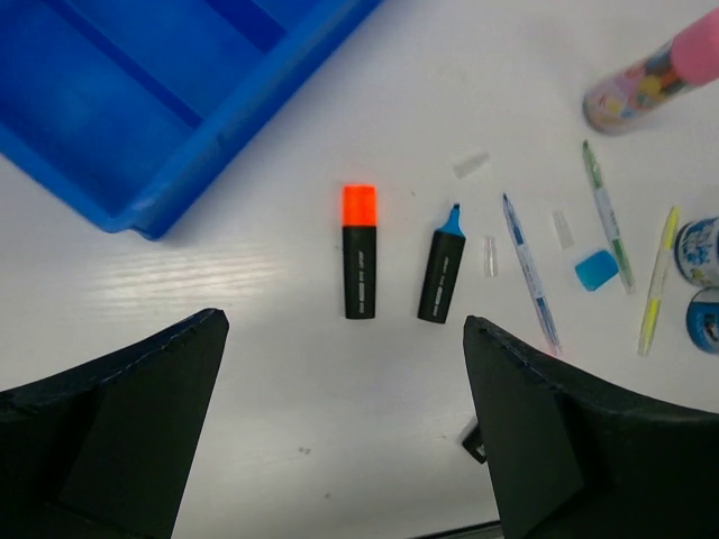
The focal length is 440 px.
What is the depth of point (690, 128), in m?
0.42
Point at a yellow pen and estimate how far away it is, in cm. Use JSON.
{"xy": [663, 263], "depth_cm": 40.5}
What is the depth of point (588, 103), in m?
0.39
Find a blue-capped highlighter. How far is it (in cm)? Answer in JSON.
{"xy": [447, 240], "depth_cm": 35.5}
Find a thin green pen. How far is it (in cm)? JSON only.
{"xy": [600, 193], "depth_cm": 39.7}
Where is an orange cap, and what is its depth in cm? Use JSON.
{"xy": [357, 197], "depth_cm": 34.4}
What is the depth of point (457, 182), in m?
0.38
